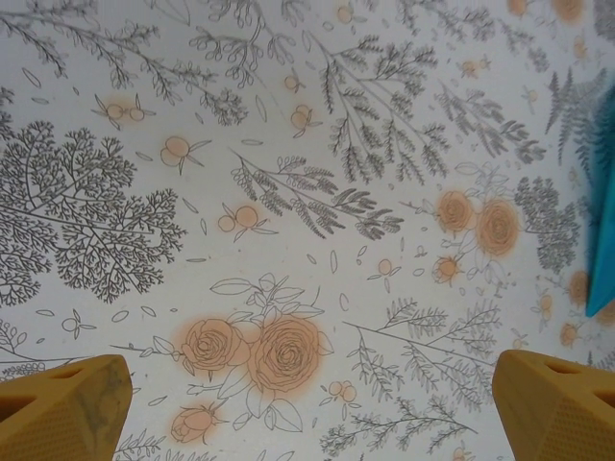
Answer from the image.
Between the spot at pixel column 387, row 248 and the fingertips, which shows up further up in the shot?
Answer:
the spot at pixel column 387, row 248
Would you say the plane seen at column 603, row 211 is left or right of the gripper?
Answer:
right
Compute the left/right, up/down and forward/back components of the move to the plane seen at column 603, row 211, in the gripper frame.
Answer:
right 24.2 centimeters, then down 4.6 centimeters, then forward 21.7 centimeters
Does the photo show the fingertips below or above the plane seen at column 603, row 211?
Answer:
below
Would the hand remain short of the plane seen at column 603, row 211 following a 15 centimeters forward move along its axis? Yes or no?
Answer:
yes
